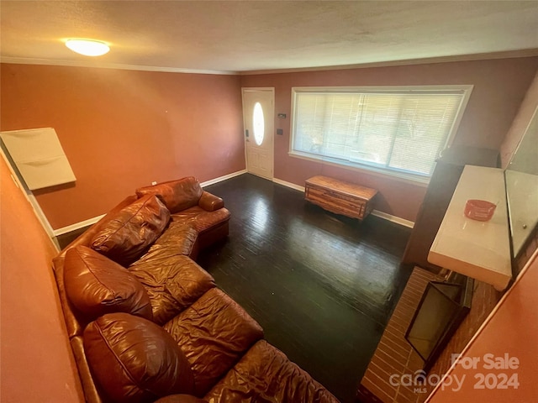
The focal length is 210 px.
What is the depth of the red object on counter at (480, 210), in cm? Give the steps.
Endpoints: (464, 209), (495, 209)
Real size ≈ 16.9 cm
Apparent size = 495 - 464 = 31 px
Depth = focal length × real size / apparent size = 210 × 16.9 / 31 = 114.5 cm
